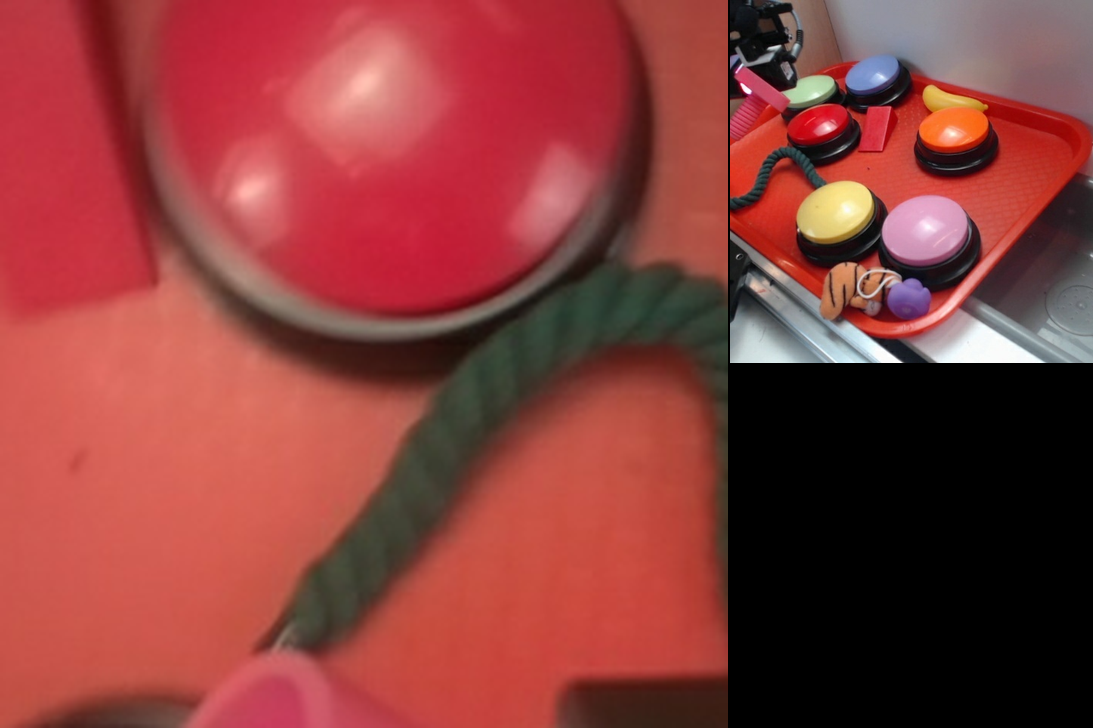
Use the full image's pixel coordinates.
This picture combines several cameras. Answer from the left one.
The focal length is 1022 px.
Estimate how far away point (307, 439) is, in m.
0.186
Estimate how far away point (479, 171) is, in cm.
15.3
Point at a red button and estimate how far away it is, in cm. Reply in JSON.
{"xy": [399, 87], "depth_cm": 15.1}
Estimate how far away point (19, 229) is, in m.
0.184
